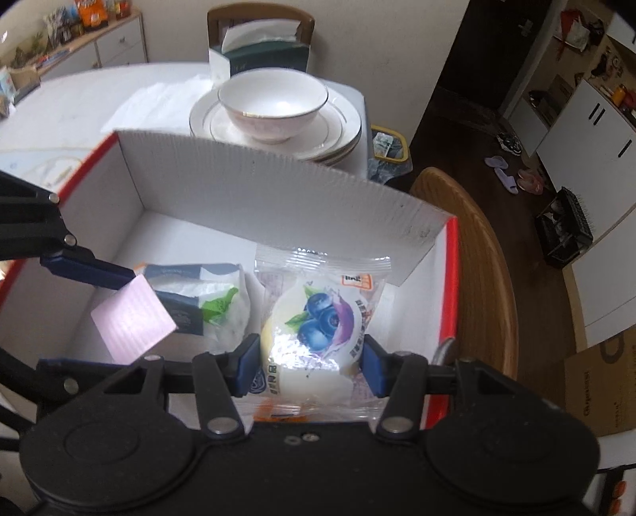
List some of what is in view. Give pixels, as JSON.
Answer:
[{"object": "white table", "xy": [79, 99]}]

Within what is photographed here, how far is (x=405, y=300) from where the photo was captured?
0.790 feet

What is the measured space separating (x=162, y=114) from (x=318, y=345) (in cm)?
43.6

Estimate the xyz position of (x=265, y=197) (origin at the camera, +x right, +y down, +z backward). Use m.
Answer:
(-0.036, -0.058, -0.225)

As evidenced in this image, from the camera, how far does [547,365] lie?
1.047 m

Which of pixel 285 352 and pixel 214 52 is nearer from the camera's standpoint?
pixel 285 352

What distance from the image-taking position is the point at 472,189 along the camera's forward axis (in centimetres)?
154.8

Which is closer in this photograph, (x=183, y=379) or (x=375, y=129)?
(x=183, y=379)

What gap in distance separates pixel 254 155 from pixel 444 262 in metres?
0.146

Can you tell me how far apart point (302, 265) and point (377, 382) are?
76mm

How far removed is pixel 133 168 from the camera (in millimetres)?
229

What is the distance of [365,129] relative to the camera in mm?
393

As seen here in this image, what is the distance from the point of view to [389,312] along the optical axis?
266mm

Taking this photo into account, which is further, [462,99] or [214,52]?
[462,99]

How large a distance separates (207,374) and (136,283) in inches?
4.01

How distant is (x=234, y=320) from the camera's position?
0.212m

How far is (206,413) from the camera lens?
0.197 ft

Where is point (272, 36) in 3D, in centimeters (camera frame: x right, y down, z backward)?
(-6.4, -38.8, -37.3)
